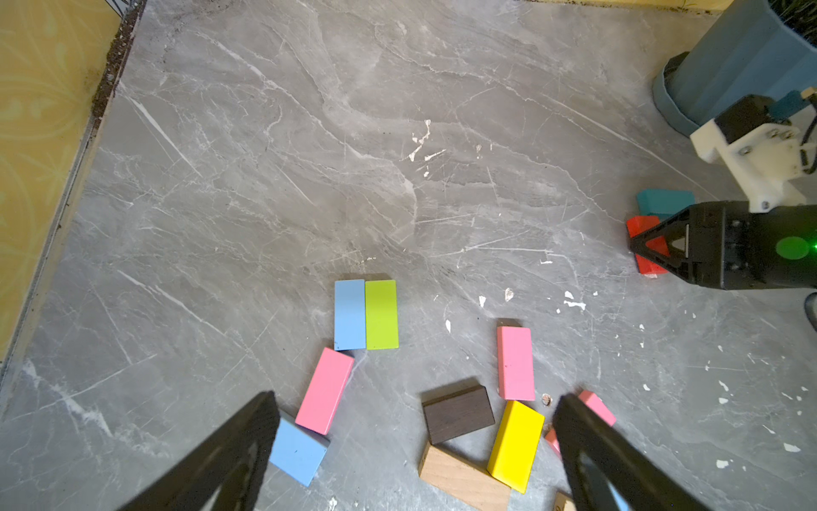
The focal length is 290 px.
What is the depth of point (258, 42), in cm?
37.3
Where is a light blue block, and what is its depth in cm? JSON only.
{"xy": [350, 290], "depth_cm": 27.5}
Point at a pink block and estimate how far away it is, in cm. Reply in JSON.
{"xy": [319, 407], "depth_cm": 24.4}
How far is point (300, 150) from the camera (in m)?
0.332
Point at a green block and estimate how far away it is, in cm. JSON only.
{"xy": [381, 290], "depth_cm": 27.7}
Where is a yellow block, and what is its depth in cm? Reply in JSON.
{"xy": [515, 444], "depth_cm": 24.9}
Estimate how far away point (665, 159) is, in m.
0.371
